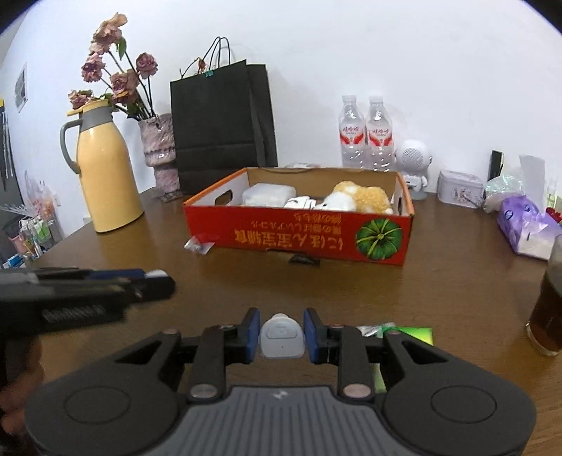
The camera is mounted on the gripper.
The distance between the lens and the flower vase at x=160, y=147 is 63.7 cm.
Looking through the camera, the yellow jug at x=105, y=168 is about 45.7 cm away.
The white speaker at x=415, y=165 sits 49.2 cm from the camera.
The scene depth at point x=211, y=324 is 25.8 cm.
In this photo, of the black paper bag at x=221, y=123 and the tin at x=460, y=186, the more distant one is the black paper bag.
